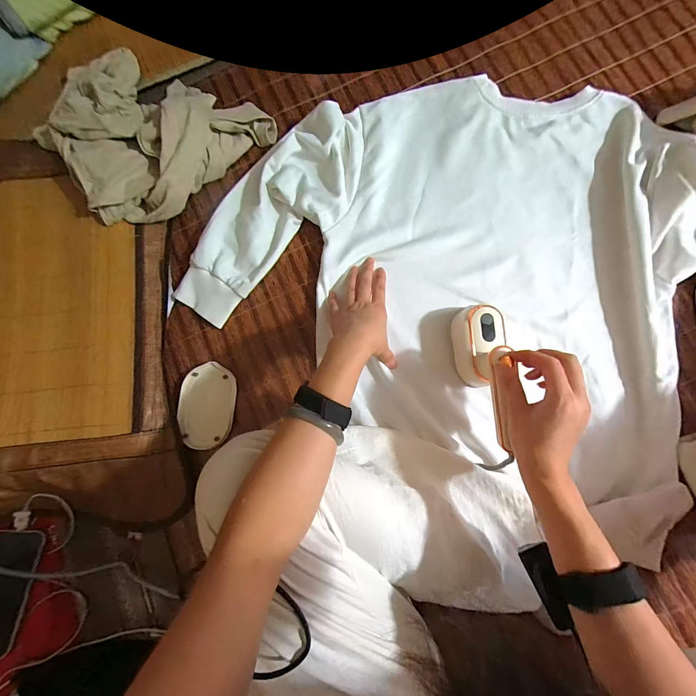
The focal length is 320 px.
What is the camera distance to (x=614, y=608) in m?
0.259

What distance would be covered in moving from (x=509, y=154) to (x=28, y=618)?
0.983 metres

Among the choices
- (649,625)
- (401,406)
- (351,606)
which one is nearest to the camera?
(649,625)

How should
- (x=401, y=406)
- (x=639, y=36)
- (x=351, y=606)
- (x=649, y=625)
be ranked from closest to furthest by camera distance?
(x=649, y=625), (x=351, y=606), (x=401, y=406), (x=639, y=36)

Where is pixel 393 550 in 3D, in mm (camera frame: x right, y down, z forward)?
(52, 230, 359)

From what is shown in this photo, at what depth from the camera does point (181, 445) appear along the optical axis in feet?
1.551

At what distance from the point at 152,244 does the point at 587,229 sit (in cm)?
68.6

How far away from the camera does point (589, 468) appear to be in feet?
1.430

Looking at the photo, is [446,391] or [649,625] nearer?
[649,625]

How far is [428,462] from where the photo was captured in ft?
1.427

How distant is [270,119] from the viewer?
0.534 meters

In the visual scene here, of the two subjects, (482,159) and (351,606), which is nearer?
(351,606)

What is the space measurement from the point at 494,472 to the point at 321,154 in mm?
538

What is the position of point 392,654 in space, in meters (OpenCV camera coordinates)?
(0.045, 0.313, 0.323)

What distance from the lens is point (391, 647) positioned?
326mm

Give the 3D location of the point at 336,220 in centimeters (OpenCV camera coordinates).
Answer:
(-1.8, -20.2, 50.1)

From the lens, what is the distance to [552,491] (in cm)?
31.2

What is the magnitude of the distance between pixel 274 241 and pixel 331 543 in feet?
1.393

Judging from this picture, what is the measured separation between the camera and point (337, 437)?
0.336m

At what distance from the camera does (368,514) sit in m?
0.356

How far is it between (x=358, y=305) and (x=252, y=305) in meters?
0.183

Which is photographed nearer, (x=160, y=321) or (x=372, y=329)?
(x=372, y=329)
